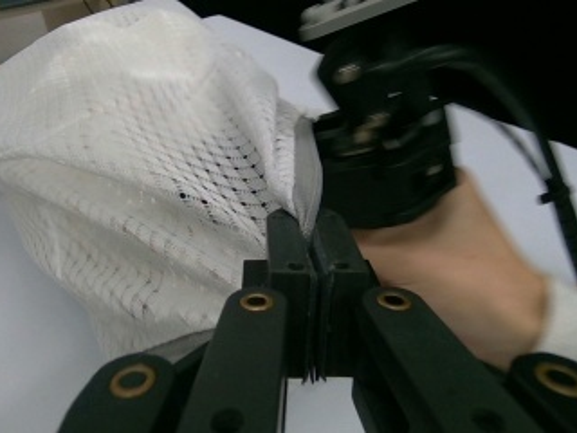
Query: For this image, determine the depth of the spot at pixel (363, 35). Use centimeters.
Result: approximately 13.7 centimeters
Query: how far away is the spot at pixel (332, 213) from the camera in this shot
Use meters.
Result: approximately 0.109 meters
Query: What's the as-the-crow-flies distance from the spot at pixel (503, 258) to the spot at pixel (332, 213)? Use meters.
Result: approximately 0.099 meters
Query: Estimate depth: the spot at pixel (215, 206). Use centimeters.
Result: approximately 10.9 centimeters
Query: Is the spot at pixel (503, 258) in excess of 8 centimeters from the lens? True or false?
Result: true
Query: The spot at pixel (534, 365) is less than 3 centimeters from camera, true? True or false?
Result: false
